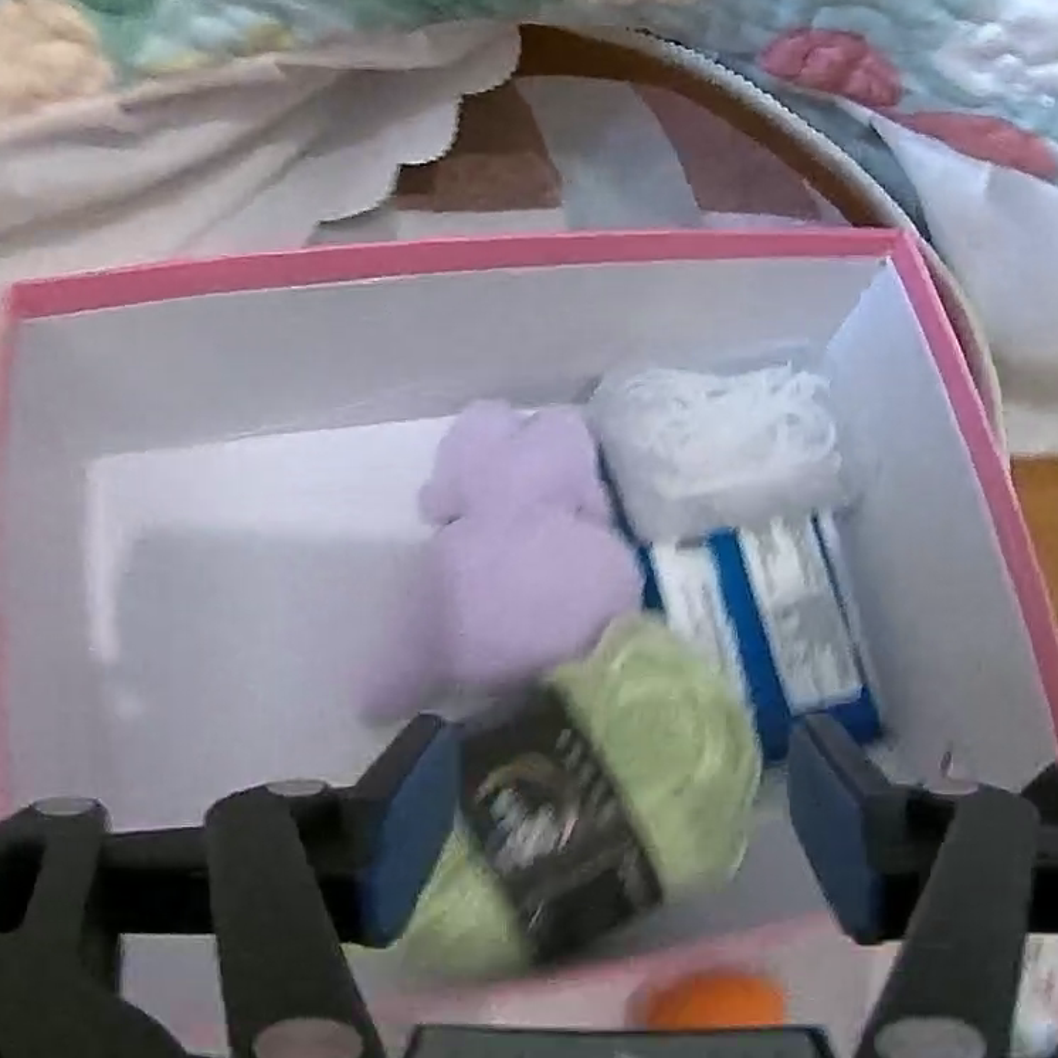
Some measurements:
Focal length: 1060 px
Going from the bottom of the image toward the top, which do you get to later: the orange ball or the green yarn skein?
The green yarn skein.

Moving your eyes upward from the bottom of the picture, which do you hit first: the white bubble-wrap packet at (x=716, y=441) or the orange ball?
The orange ball.

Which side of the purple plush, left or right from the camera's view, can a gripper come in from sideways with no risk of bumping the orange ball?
Left.

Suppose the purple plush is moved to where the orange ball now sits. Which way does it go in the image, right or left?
Right.

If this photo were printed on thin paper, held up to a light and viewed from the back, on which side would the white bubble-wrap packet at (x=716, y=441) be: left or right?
Left.

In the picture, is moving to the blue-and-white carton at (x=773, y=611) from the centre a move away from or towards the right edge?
Towards.

